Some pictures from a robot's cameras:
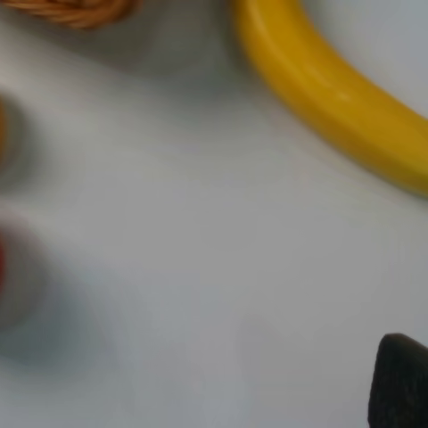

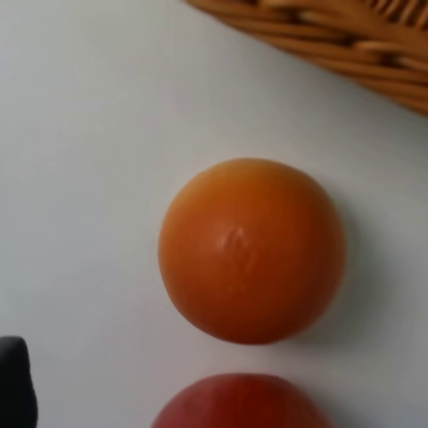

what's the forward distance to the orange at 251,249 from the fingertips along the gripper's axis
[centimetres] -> 5.5
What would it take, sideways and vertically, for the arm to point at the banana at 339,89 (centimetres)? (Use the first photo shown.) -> right 10.7, up 2.3
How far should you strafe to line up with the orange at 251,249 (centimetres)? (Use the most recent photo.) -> right 0.8
